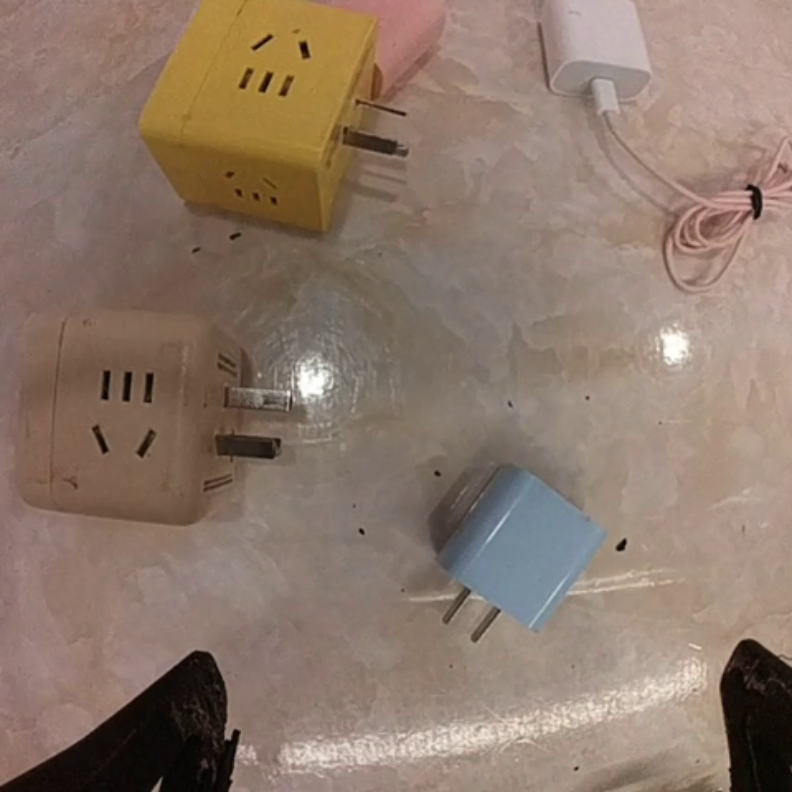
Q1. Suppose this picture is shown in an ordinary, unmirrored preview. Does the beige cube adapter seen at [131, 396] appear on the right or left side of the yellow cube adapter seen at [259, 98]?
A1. left

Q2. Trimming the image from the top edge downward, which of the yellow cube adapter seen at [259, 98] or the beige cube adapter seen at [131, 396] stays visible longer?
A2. the beige cube adapter

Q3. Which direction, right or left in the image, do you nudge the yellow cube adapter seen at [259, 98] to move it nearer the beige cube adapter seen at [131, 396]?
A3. left

